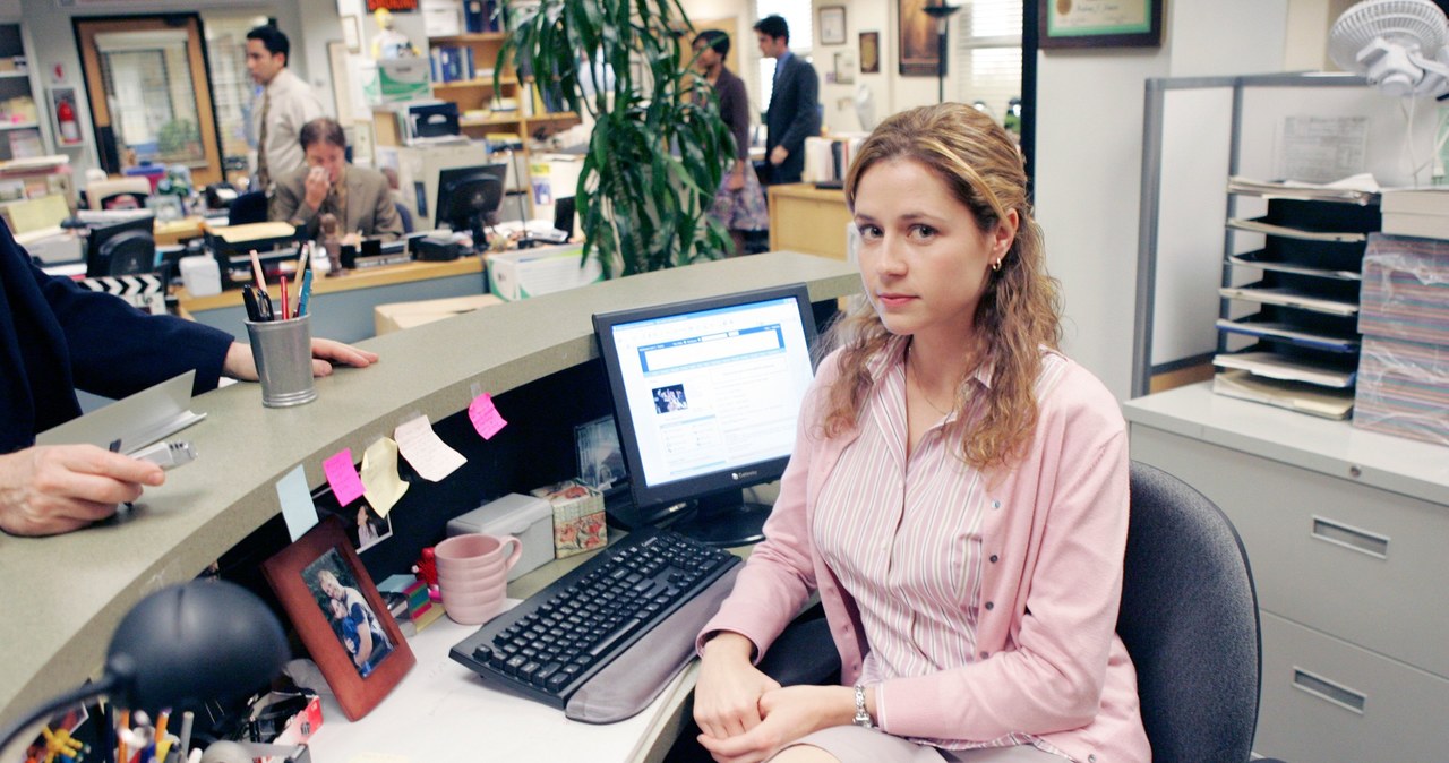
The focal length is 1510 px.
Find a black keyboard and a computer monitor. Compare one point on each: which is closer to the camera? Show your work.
Black keyboard: at (591, 614), depth ≈ 193.4 cm
Computer monitor: at (708, 403), depth ≈ 224.7 cm
Depths: 193.4 < 224.7
Answer: black keyboard
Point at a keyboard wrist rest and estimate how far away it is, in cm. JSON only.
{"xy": [648, 660], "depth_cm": 185.3}
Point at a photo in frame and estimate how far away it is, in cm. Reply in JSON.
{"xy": [340, 617], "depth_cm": 179.5}
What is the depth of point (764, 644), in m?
1.917
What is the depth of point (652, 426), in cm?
219.6
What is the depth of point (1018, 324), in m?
1.851
